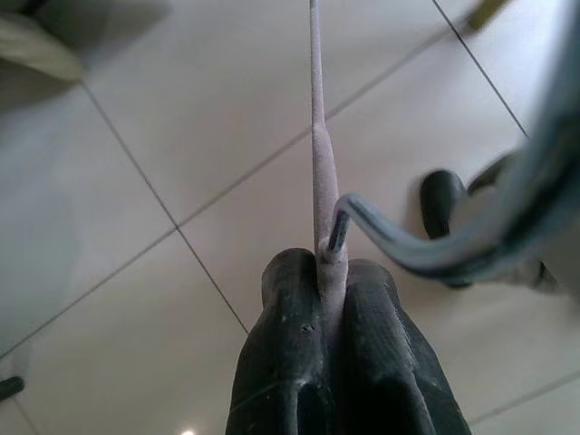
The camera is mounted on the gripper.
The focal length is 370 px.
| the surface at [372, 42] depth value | 54.9 centimetres. |
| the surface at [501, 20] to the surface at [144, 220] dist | 65.1 centimetres. |
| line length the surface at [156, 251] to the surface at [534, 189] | 66.8 centimetres. |
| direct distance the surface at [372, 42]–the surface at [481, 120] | 19.8 centimetres. |
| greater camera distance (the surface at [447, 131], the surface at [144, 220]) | The surface at [144, 220]. |
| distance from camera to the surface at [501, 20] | 51.4 centimetres. |
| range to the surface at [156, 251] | 67.0 centimetres. |
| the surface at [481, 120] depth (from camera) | 53.5 centimetres. |
